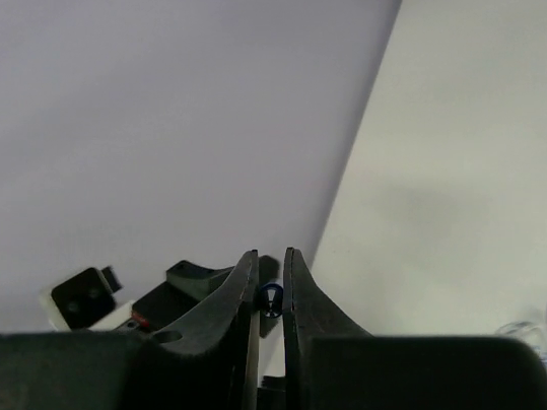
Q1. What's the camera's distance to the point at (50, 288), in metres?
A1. 0.310 m.

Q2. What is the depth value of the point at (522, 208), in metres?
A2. 0.333 m.

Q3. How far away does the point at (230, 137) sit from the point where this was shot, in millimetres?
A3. 656 mm.

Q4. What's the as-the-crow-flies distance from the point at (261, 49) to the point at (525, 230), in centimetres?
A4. 47.0 cm.

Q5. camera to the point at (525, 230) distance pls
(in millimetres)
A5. 325 mm.

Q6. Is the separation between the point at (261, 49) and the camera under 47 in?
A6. Yes.

